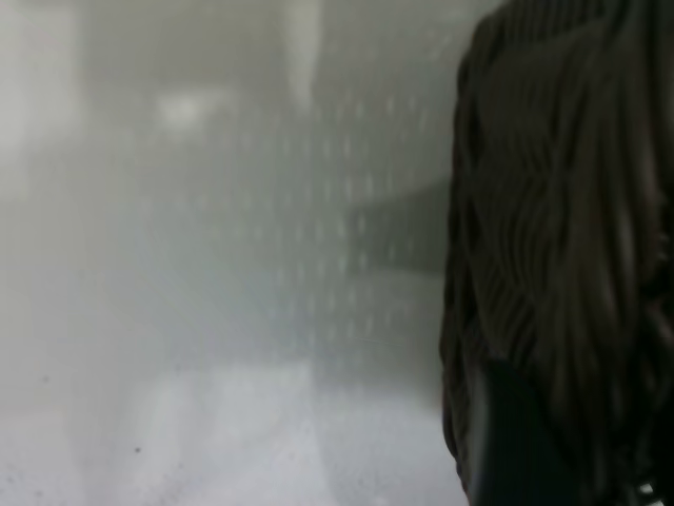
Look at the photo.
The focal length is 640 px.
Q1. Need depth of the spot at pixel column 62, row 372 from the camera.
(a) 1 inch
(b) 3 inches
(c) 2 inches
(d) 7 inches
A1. d

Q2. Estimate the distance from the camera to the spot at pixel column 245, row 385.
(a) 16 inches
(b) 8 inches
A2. b

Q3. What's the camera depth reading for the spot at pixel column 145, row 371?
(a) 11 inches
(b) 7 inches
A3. b

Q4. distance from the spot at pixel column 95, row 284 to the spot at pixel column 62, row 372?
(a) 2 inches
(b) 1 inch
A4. b

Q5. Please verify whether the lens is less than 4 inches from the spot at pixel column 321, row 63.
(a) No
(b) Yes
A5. a

